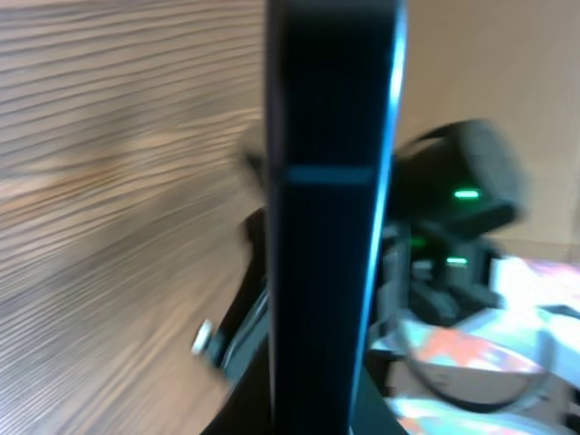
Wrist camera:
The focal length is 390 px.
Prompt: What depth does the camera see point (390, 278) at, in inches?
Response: About 8.7 in from the camera.

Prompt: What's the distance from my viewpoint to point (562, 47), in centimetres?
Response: The camera is 74.7 cm from point (562, 47).

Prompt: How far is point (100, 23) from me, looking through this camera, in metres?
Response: I'd estimate 0.276 m.

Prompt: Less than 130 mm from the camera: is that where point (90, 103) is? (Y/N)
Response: N

